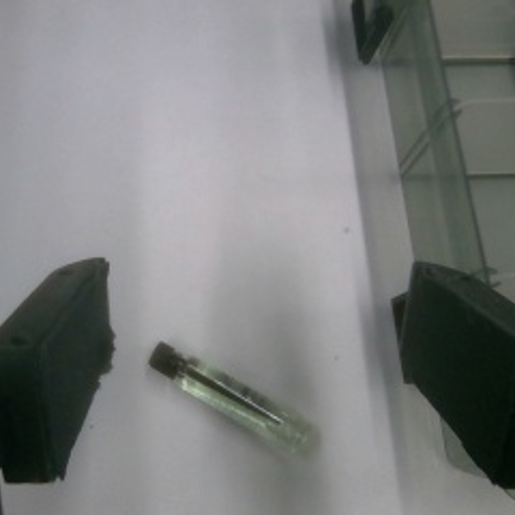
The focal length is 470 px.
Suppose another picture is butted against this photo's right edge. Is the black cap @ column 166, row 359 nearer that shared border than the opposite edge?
no
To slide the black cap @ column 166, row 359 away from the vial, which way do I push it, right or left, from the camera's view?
left
